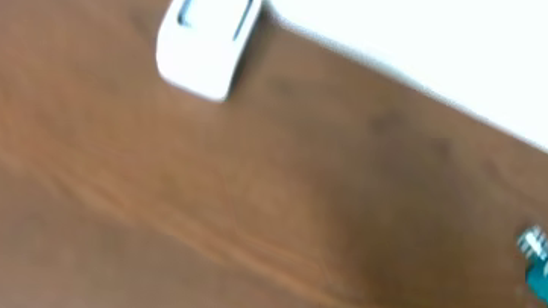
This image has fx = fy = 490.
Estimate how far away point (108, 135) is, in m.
0.543
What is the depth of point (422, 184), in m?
0.631
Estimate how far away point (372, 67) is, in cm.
68.4
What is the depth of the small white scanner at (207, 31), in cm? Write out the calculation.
Physical size ≈ 9.3 cm
Endpoints: (166, 16), (245, 46)
Size in pixels = √((245 − 166)² + (46 − 16)²) = 85 px
Depth = focal length × physical size / size in pixels = 490 × 9.3 / 85 = 53.6 cm
